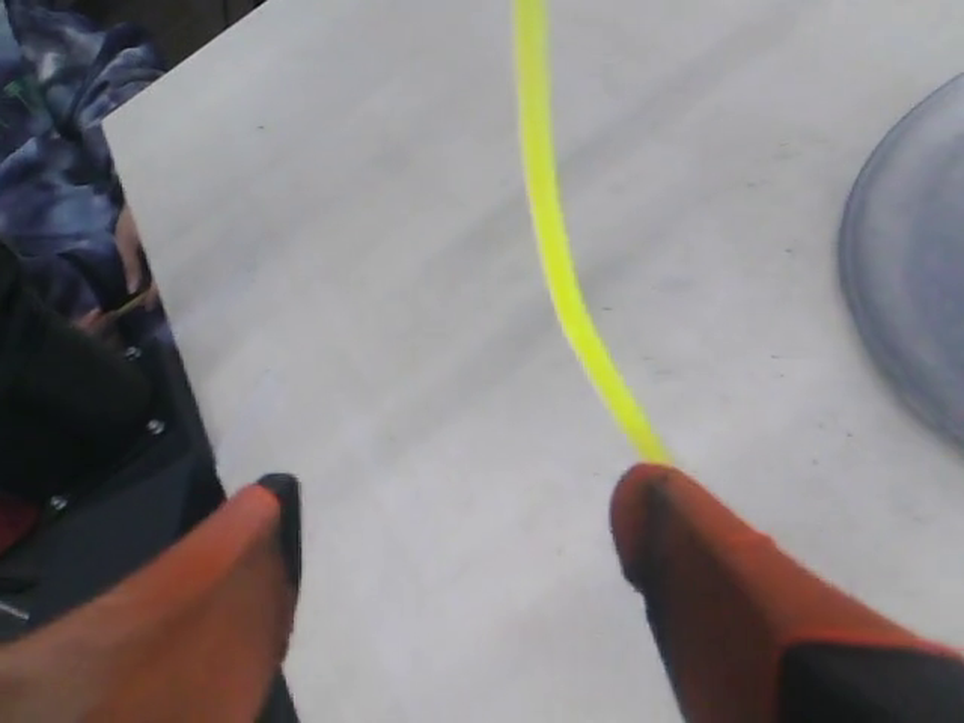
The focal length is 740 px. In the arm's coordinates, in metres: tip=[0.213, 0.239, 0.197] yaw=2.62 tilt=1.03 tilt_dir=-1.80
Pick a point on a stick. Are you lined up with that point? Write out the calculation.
Stick: pixel (550, 226)
Spot straight below the gripper: (704, 714)
Error right in the picture: about -0.049 m
Error up in the picture: about 0.267 m
Picture right, in the arm's axes = (cos(yaw), sin(yaw)) = (cos(2.62), sin(2.62)) = (-0.867, 0.498)
Picture up, in the arm's axes = (-sin(yaw), cos(yaw)) = (-0.498, -0.867)
Move = error right * picture right + error up * picture up = -0.049 * (-0.867, 0.498) + 0.267 * (-0.498, -0.867) = (-0.090, -0.256) m
New position = tip + move = (0.213, 0.239) + (-0.090, -0.256) = (0.123, -0.017) m
Length of the move = sqrt((-0.090)^2 + (-0.256)^2) = 0.271 m
Lined up (within 0.02 m)? 0.271 >= 0.02, so no
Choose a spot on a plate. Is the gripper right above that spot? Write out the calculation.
Plate: pixel (919, 288)
Spot straight below the gripper: (704, 714)
Error right in the picture: about 0.119 m
Error up in the picture: about 0.162 m
Picture right, in the arm's axes = (cos(yaw), sin(yaw)) = (cos(2.62), sin(2.62)) = (-0.867, 0.498)
Picture up, in the arm's axes = (-sin(yaw), cos(yaw)) = (-0.498, -0.867)
Move = error right * picture right + error up * picture up = 0.119 * (-0.867, 0.498) + 0.162 * (-0.498, -0.867) = (-0.184, -0.081) m
New position = tip + move = (0.213, 0.239) + (-0.184, -0.081) = (0.029, 0.158) m
Length of the move = sqrt((-0.184)^2 + (-0.081)^2) = 0.201 m
Lined up (within 0.02 m)? 0.201 >= 0.02, so no
